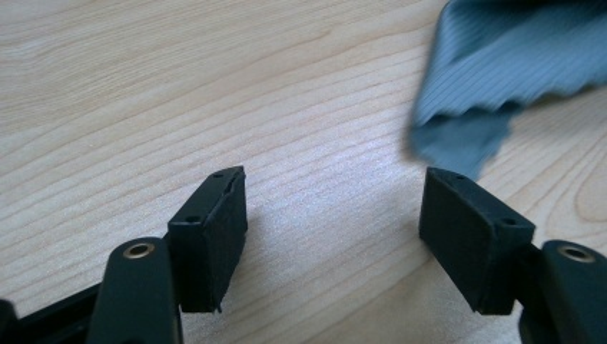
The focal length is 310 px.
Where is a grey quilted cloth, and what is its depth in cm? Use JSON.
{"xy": [518, 50], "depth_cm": 13.9}
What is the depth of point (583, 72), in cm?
13.4
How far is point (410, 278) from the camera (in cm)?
9.9
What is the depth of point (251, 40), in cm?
15.8
